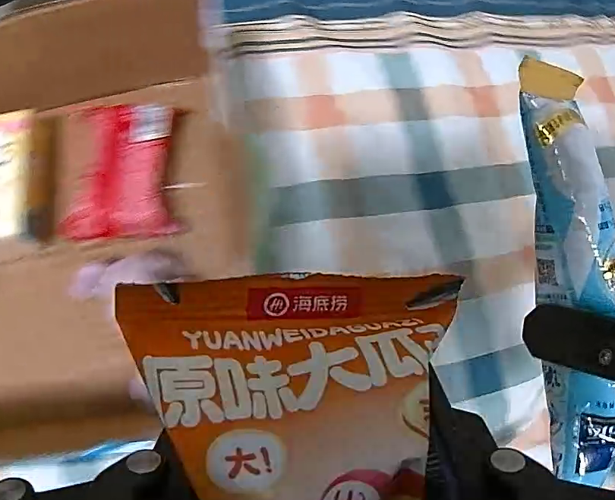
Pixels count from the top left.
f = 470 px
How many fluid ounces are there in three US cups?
Three US cups equal 24 US fluid ounces.
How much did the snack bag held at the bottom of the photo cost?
I can't tell what the snack bag cost from the photo.
How far away does pixel x=61, y=282 sit from the point where this was shot? Tell me briefly.
Looks like 30.0 cm.
Out of the open brown cardboard box at x=14, y=341 and the plaid blanket at x=394, y=159, which is closer in? Answer in a sentence.
That would be the open brown cardboard box.
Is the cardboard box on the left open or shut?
The cardboard box is open.
What is the distance between the plaid blanket at x=394, y=159 and the open brown cardboard box at x=14, y=341, measured point to point? Answer in a sentence.
My estimate is 31.8 cm.
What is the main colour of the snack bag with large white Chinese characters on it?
The snack bag is mainly orange.
Estimate the camera's range to pixel x=507, y=294. Tell me briefly.
Depth: 34.0 cm.
